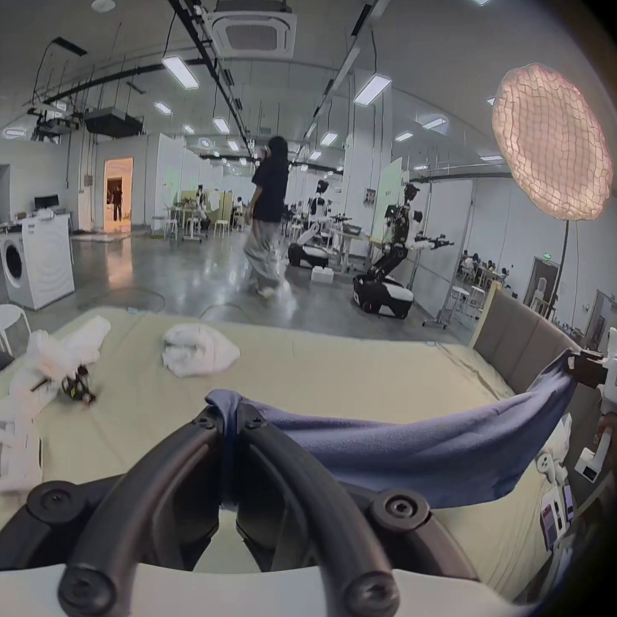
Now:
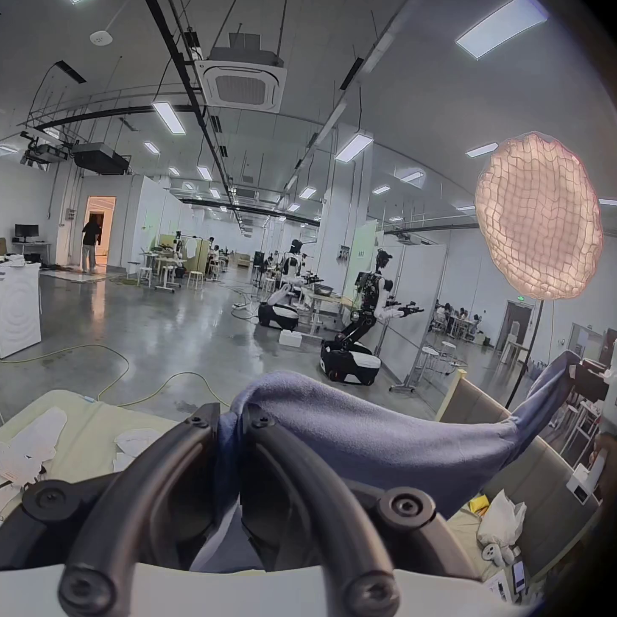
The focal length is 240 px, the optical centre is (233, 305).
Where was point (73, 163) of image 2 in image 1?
[86, 131]
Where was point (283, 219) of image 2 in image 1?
[304, 168]
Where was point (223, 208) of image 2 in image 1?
[242, 161]
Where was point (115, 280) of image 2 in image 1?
[141, 236]
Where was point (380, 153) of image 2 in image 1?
[400, 97]
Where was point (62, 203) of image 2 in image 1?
[79, 171]
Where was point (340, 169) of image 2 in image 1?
[360, 112]
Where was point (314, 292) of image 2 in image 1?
[343, 231]
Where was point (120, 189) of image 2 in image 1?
[137, 150]
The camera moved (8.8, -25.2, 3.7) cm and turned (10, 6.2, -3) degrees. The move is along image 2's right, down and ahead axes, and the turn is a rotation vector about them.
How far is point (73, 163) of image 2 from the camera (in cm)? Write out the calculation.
Match in image 1: (86, 131)
Lens distortion: too large to triangulate
Estimated depth ~ 510.9 cm
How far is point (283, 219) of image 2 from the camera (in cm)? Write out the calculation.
Match in image 1: (304, 168)
Lens distortion: too large to triangulate
Estimated depth ~ 672.0 cm
